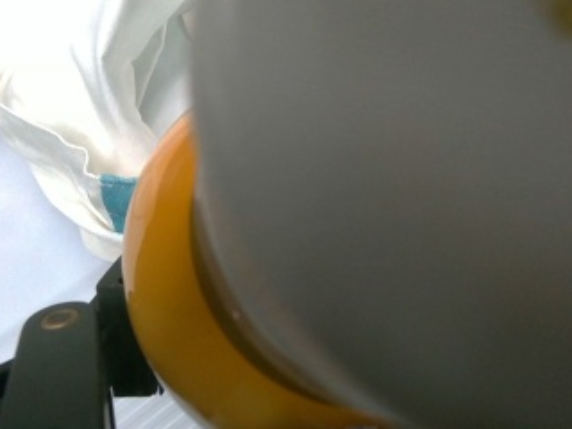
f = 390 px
- which farther point (174,59) vs point (52,159): point (174,59)
- estimated depth of point (115,92) (metres): 0.184
- estimated 3D distance, point (77,247) to point (133,102) (metres): 0.103
- depth order point (42,279) vs point (20,127) - farther: point (42,279)
- Euclidean point (42,279)–point (52,159) (metres): 0.092
- point (77,247) z-depth (metres): 0.252
- point (115,92) → point (174,59) length (metres): 0.108
- point (133,102) z-depth (metres): 0.237
